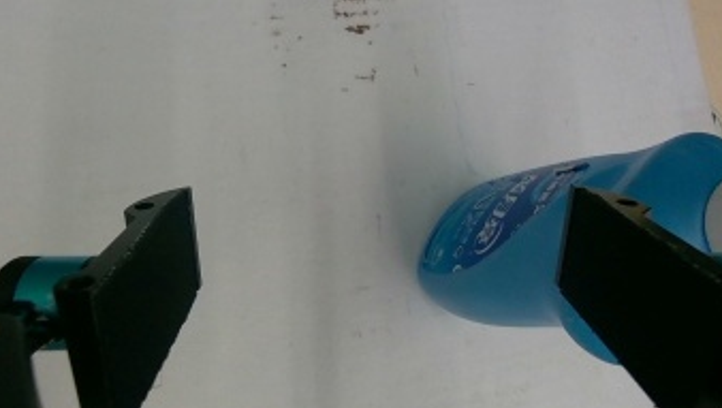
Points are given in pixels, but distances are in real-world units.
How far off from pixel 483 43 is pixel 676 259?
11.18 inches

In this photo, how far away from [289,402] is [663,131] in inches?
12.80

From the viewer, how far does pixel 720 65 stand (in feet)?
1.251

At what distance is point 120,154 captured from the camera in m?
0.265

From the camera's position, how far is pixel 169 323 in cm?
8.8

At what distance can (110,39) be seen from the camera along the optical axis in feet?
0.882

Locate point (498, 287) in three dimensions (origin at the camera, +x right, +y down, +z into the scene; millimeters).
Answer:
(62, 38, 218)

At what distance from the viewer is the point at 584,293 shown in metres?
0.099

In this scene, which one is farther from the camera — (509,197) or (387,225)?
(387,225)

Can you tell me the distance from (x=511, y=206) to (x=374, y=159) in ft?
0.339

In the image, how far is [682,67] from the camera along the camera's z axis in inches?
14.35

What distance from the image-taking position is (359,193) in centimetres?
29.7

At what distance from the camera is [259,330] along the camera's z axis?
0.273m

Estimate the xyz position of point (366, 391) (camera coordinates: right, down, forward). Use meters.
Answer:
(0.003, 0.113, 0.285)

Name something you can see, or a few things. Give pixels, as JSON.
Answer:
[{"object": "blue bottle", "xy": [558, 238]}]

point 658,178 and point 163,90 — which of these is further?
point 163,90

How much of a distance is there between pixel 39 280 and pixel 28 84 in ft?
0.812

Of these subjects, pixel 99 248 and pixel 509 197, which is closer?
pixel 509 197
